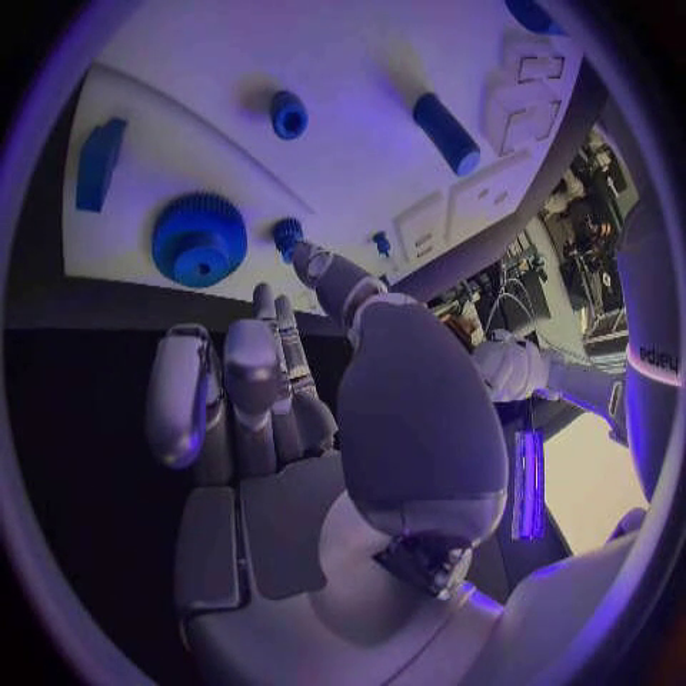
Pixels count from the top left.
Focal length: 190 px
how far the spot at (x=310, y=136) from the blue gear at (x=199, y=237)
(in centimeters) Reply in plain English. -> The direct distance between the spot at (x=310, y=136) and the blue gear at (x=199, y=237) works out to 7 centimeters.
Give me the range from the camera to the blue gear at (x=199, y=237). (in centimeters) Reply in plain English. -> The blue gear at (x=199, y=237) is at a depth of 8 centimeters.
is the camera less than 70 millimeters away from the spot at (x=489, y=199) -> No.
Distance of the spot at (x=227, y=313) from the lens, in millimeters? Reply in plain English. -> In this image, the depth of the spot at (x=227, y=313) is roughly 217 millimeters.
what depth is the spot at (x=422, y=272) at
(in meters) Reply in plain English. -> The spot at (x=422, y=272) lies at roughly 0.35 meters from the camera.
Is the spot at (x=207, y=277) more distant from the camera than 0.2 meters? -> No.
